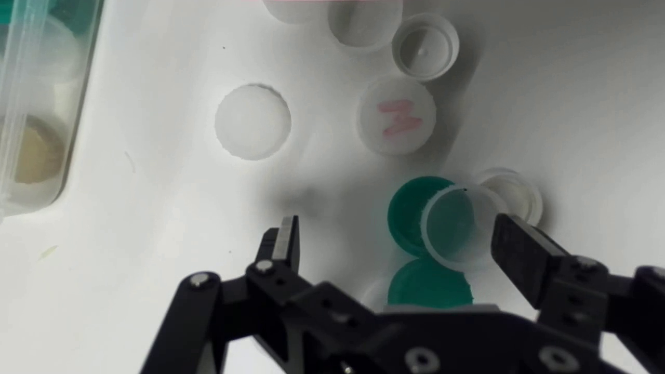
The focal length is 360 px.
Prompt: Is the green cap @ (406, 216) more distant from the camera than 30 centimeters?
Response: No

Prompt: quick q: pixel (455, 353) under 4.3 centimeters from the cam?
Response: No

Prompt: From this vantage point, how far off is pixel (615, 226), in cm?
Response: 17.1

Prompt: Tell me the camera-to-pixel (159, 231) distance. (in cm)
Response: 20.7

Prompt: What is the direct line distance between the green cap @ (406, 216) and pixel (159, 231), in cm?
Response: 14.1

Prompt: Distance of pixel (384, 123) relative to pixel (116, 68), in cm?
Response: 15.9

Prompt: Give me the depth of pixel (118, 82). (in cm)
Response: 20.7

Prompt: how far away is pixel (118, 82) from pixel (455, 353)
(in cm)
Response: 22.1

